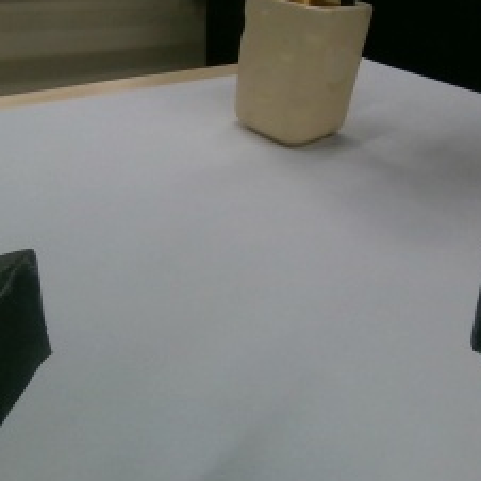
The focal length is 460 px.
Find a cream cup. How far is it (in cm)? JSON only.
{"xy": [303, 67], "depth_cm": 34.9}
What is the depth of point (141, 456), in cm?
15.9
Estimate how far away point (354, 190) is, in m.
0.34
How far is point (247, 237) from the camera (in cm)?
27.5
